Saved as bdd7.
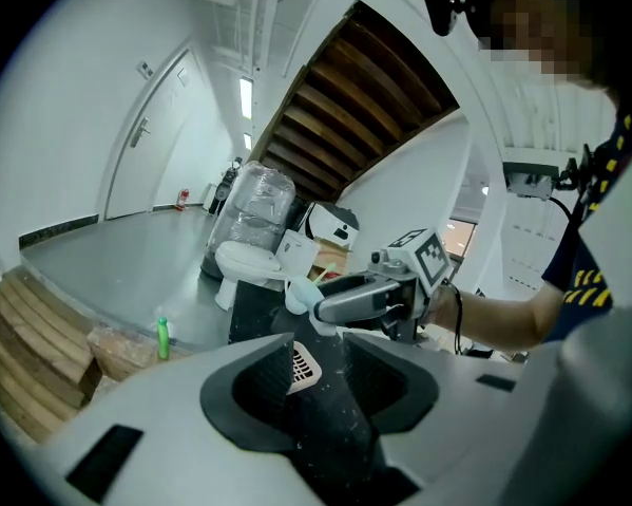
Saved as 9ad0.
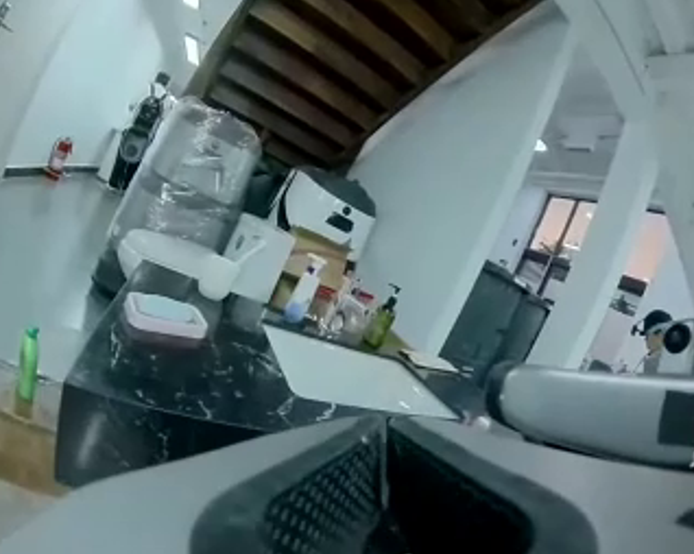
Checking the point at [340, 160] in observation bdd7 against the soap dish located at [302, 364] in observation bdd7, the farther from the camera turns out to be the point at [340, 160] in observation bdd7.
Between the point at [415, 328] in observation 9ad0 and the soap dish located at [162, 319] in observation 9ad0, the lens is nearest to the soap dish located at [162, 319] in observation 9ad0.
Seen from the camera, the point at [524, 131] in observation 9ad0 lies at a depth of 1.32 m.
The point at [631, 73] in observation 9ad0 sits 1.25 m from the camera.
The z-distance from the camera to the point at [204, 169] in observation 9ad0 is 1.57 m.
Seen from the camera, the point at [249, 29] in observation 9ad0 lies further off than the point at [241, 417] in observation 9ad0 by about 1.50 m.
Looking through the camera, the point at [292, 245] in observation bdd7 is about 1.18 m away.
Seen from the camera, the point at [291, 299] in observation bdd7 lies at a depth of 0.40 m.
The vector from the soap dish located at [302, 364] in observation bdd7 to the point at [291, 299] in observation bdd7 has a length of 0.18 m.
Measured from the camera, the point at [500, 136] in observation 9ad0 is 1.45 m away.
